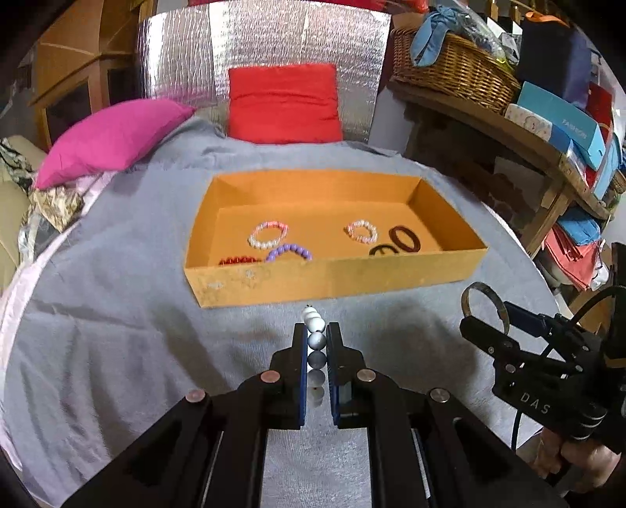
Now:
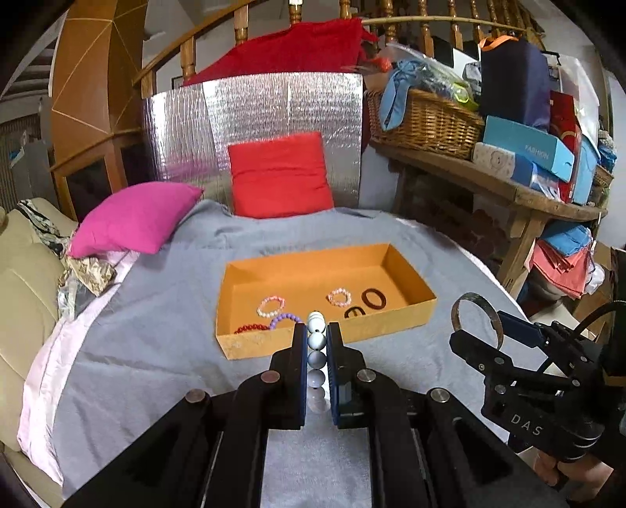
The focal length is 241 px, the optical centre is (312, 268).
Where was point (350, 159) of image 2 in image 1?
[364, 97]
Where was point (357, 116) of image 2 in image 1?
[378, 54]
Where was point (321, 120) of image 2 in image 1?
[338, 52]
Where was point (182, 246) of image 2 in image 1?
[162, 167]
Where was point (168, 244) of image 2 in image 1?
[145, 164]
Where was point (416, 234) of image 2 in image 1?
[440, 180]
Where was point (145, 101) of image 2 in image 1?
[142, 23]
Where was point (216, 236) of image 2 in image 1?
[203, 155]
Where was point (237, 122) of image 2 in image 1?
[243, 44]
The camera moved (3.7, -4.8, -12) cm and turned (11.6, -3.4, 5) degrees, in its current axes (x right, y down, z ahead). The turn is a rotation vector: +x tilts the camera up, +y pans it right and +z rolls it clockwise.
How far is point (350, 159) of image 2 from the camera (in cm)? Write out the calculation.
In image 1: (364, 97)
Lens distortion: too large to triangulate
Depth ≈ 105.6 cm
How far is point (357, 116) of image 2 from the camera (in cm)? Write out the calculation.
In image 1: (378, 54)
Lens distortion: too large to triangulate
Depth ≈ 92.2 cm
